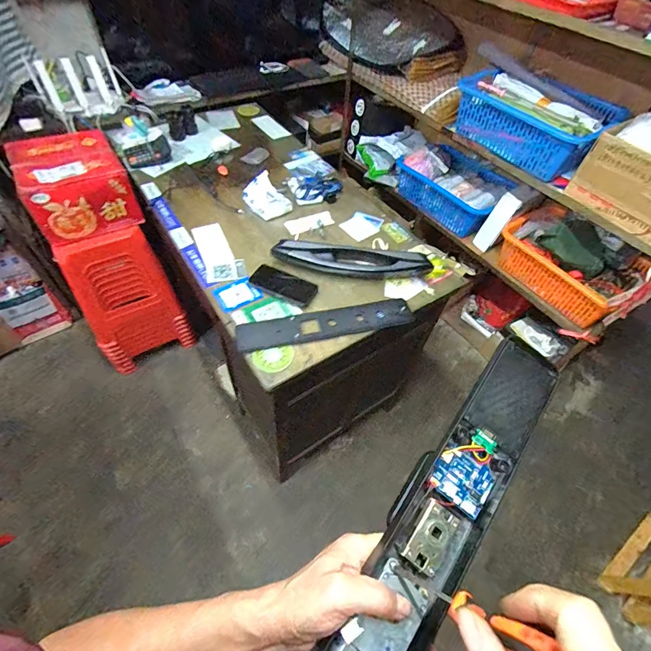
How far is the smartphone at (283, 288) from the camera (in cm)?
89.4
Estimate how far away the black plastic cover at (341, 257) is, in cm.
92.8
